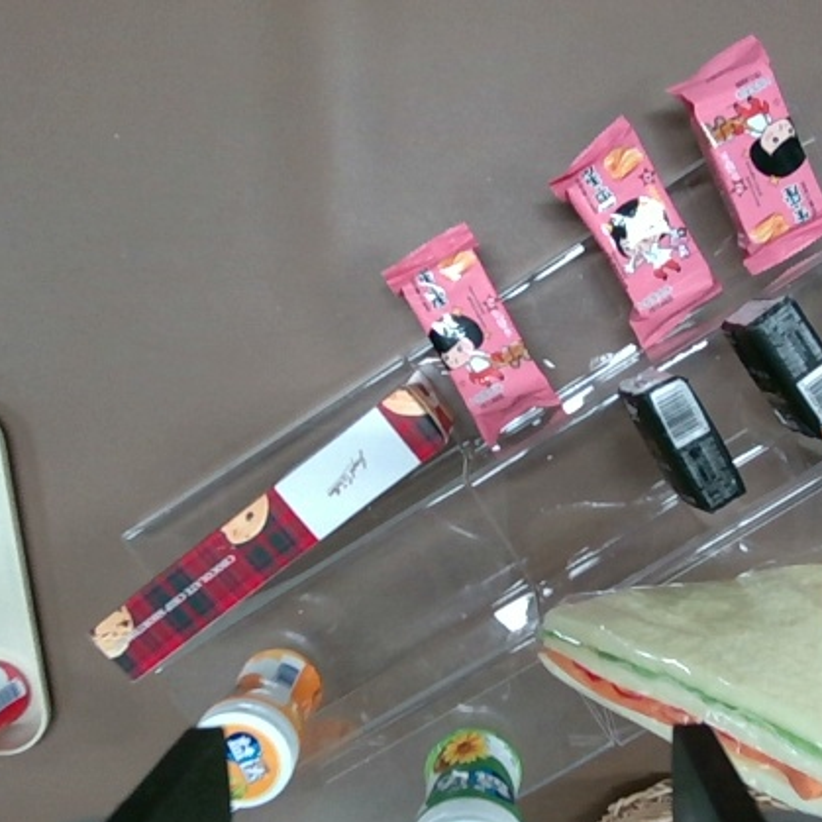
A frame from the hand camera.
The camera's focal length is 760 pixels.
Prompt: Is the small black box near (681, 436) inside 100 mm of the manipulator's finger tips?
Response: Nope

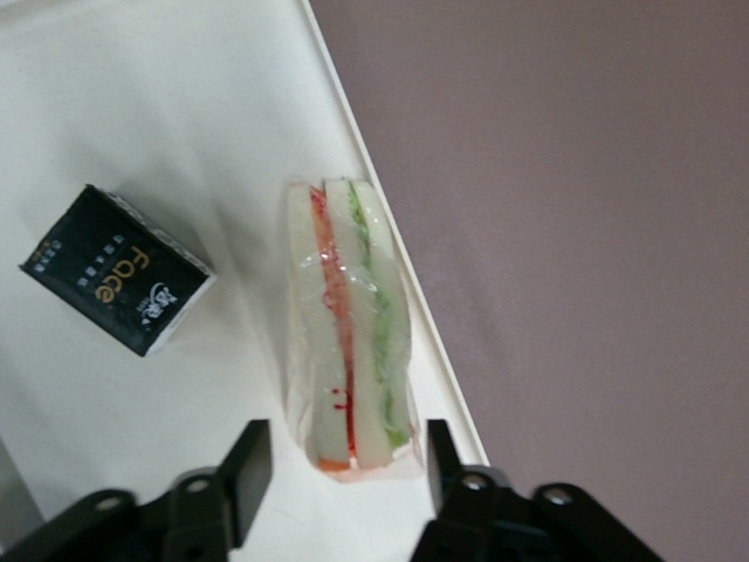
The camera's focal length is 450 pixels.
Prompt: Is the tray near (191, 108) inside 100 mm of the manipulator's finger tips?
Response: Nope

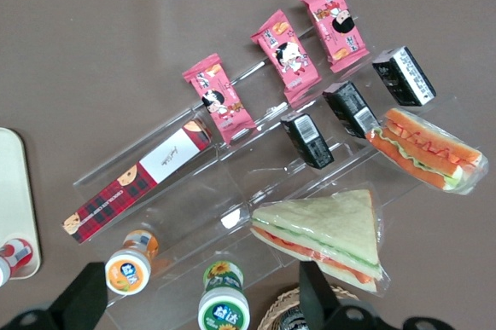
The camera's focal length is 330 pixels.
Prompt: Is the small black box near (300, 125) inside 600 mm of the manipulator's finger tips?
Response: Yep

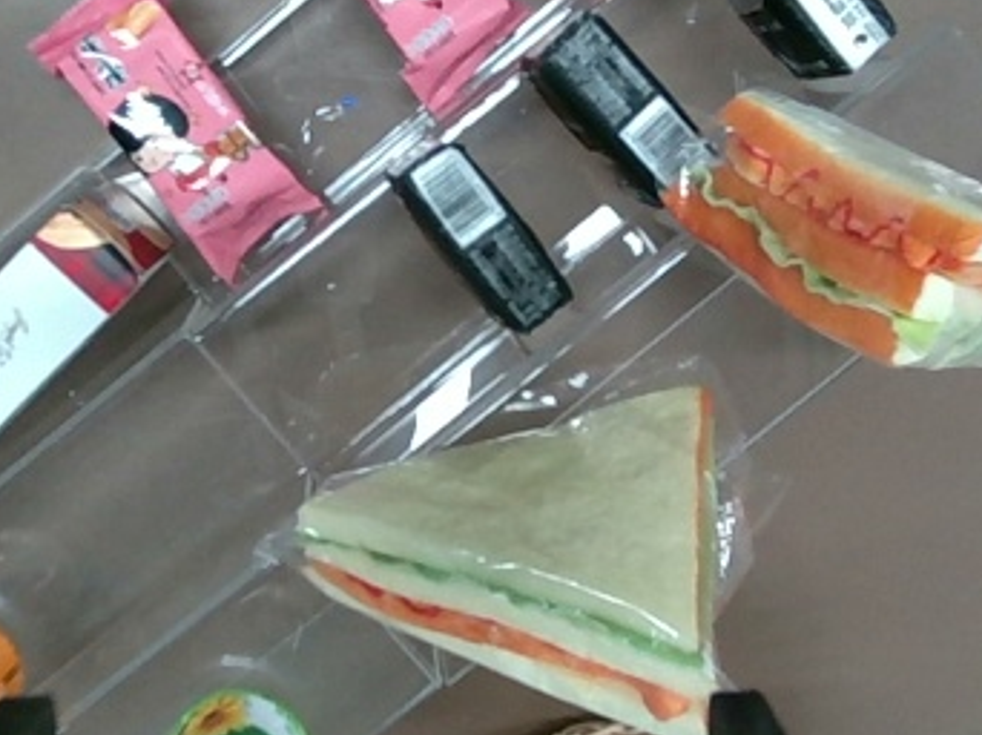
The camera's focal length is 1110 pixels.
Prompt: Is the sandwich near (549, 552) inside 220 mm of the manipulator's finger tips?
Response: Yep

